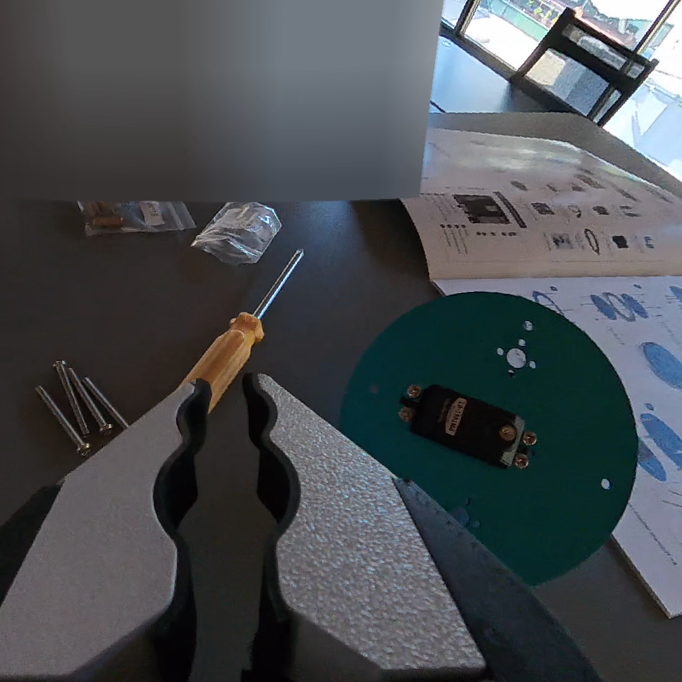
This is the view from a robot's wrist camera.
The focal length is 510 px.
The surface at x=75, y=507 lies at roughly 0.078 metres from the camera.
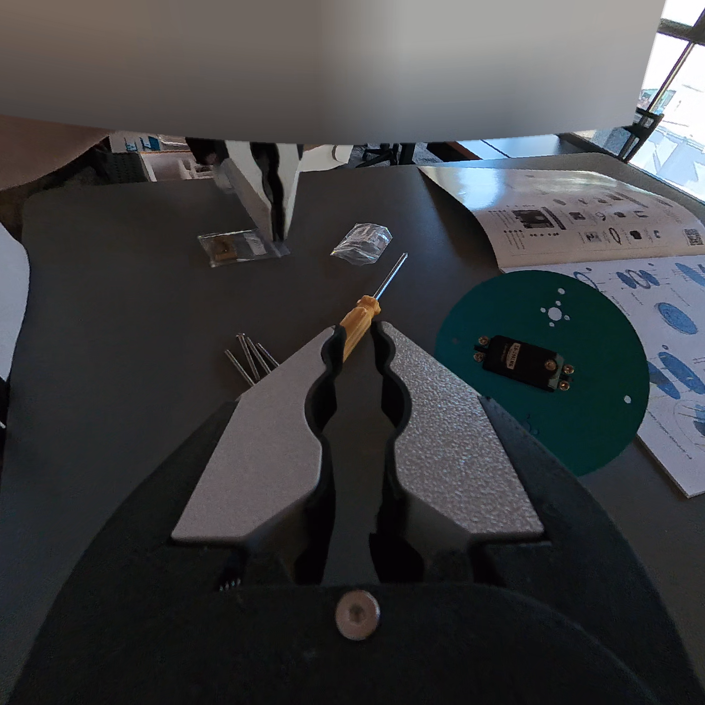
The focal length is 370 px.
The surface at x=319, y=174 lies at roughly 0.402 metres from the camera.
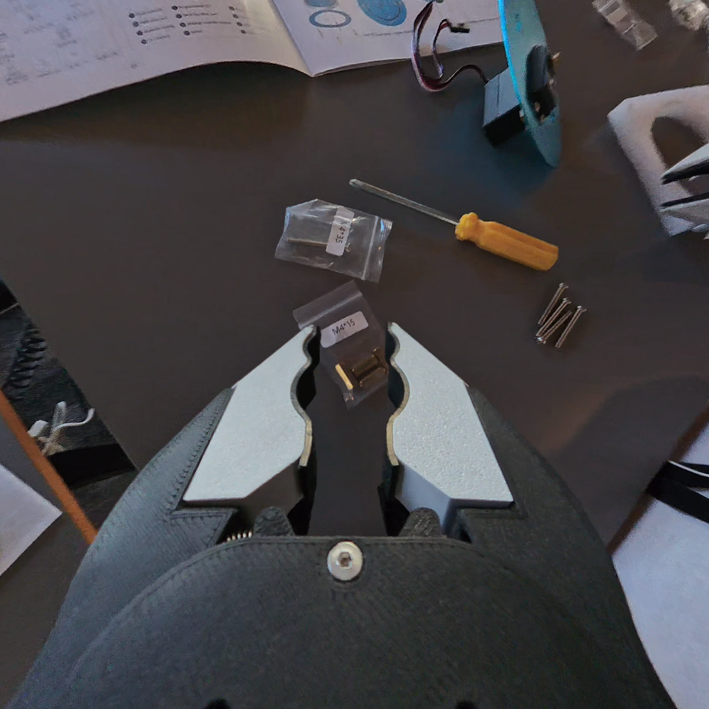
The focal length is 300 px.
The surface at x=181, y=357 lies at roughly 0.148 metres from the camera.
